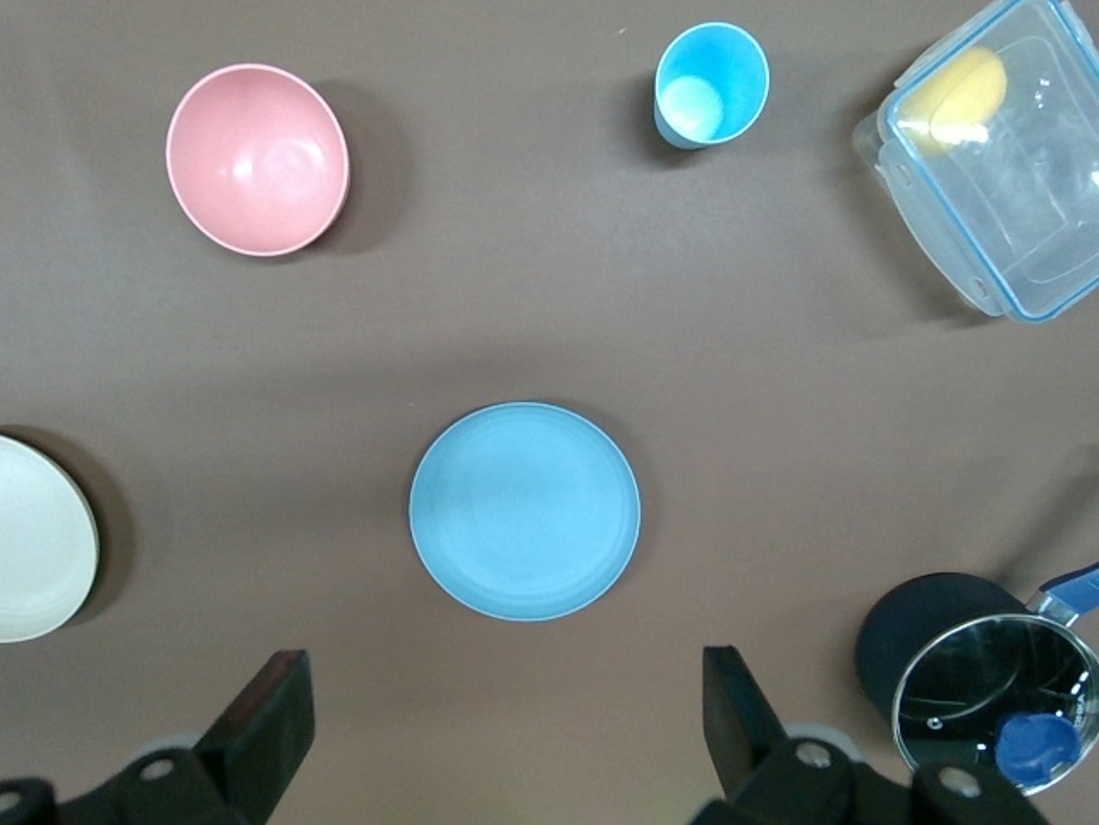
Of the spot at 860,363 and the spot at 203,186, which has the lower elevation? the spot at 860,363
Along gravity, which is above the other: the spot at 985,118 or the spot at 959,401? the spot at 985,118
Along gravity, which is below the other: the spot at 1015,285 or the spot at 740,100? the spot at 740,100
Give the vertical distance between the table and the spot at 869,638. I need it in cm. approx. 1.8 cm
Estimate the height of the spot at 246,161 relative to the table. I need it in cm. approx. 1.7 cm
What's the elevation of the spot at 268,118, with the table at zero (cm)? approx. 2.0 cm
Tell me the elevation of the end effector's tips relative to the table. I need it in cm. approx. 41.8 cm
